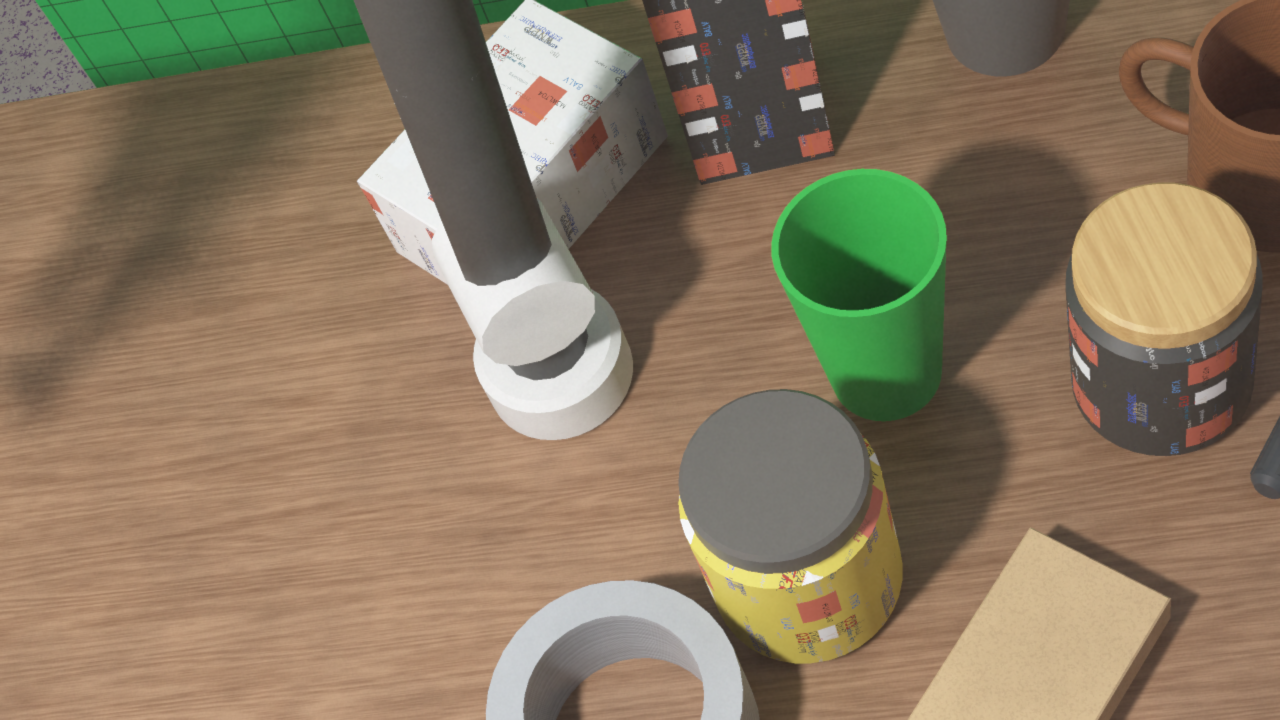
Give me the direct distance from the cup at column 865, row 266 to the jar at column 791, row 525.
(A) 112mm
(B) 164mm
(C) 240mm
(D) 351mm
B

What distance separates the cup at column 865, row 266 from the camera?
(A) 503mm
(B) 943mm
B

How far is the mug at column 1237, row 91 from where the picture was taken?
(A) 978mm
(B) 669mm
A

Compared with the surface at column 617, row 128, is the surface at column 726, row 572 closer to the camera?
(A) No
(B) Yes
B

If I'm looking through this camera, how far away is the surface at column 134, row 199?
(A) 2423mm
(B) 1114mm
(C) 236mm
(D) 512mm
B

What's the depth of the jar at column 791, row 525 in this frame?
(A) 1500mm
(B) 825mm
(C) 454mm
(D) 250mm
B

By what amount is the surface at column 530, row 116 deeper than the surface at column 796, row 542?
(A) 183mm
(B) 96mm
(C) 347mm
A

Checking: how far is the surface at column 805, row 440 from my camera right now?
(A) 842mm
(B) 483mm
A

